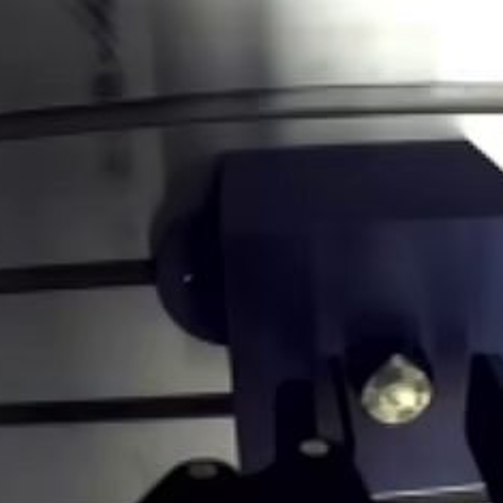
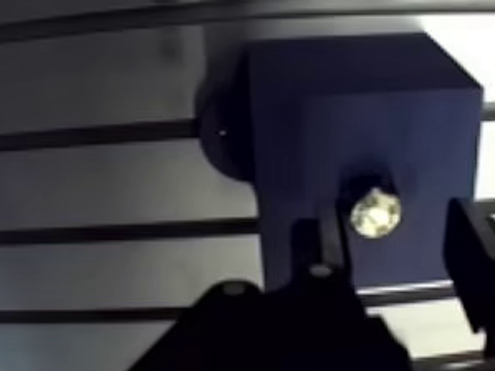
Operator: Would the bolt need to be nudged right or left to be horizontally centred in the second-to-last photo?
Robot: left
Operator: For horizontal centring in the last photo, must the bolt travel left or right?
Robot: left
